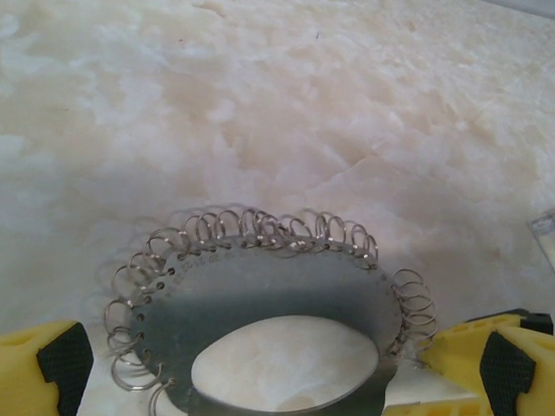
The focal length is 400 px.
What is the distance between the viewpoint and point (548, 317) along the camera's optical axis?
234mm

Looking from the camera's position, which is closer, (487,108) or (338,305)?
(338,305)

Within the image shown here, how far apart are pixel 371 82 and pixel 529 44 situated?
0.307m

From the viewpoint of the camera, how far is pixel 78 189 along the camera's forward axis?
0.224 m

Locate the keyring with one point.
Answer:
(267, 291)

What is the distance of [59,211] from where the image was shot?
21.6 centimetres

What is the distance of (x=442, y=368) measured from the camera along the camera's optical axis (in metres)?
0.247

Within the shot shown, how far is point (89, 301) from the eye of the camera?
20.2 centimetres

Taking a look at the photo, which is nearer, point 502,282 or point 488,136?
point 502,282

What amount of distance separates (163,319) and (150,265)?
30 mm

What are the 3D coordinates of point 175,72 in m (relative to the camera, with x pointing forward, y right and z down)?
(0.283, -0.074, -0.098)

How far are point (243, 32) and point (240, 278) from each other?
209 millimetres

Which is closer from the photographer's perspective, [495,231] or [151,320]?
[151,320]

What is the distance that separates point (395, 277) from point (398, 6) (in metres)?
0.319

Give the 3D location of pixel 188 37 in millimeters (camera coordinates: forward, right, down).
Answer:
(302, -69, -132)

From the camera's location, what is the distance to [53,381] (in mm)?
83

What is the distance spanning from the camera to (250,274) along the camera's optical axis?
0.784 feet

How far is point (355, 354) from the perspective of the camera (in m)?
0.241
